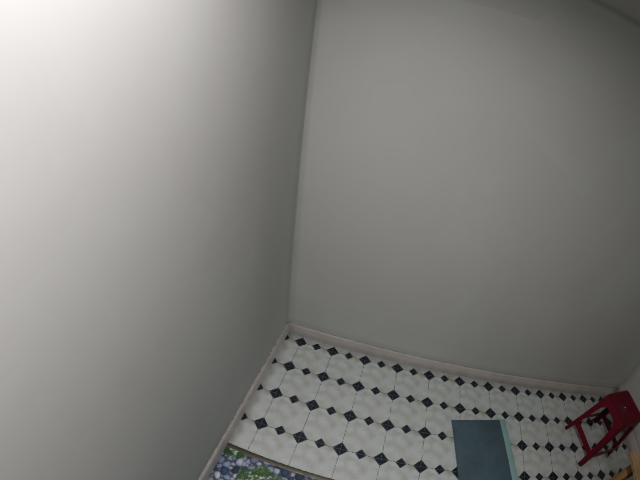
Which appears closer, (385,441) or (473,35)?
(473,35)

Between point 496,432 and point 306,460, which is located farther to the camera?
point 496,432

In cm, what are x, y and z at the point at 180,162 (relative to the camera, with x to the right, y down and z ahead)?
(-35.5, -19.7, 75.5)

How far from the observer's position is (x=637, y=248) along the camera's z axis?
4.200ft

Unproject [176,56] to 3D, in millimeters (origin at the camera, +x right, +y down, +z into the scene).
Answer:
(-330, -422, 610)

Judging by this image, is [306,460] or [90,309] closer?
[90,309]

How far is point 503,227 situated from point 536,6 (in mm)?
1158

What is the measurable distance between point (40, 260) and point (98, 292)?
0.175 m

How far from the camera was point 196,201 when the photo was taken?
872 millimetres

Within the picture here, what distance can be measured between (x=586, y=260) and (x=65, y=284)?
2.257 m

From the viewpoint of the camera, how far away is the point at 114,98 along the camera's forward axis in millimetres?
489

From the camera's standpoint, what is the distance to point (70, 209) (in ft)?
1.510

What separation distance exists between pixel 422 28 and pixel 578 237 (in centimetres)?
138.1

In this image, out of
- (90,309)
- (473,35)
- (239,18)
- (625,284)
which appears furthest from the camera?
(625,284)

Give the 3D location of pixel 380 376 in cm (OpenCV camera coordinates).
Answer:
(41.3, 93.1, 204.4)

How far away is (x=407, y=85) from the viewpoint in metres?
1.368

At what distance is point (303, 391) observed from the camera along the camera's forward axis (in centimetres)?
188.7

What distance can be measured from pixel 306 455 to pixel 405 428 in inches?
24.64

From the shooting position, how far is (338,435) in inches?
64.27

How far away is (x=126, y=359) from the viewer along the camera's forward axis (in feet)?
2.237

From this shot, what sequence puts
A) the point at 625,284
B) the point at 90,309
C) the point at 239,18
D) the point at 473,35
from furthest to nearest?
the point at 625,284
the point at 473,35
the point at 239,18
the point at 90,309

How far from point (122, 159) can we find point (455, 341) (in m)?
2.091

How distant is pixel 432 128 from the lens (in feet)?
4.684
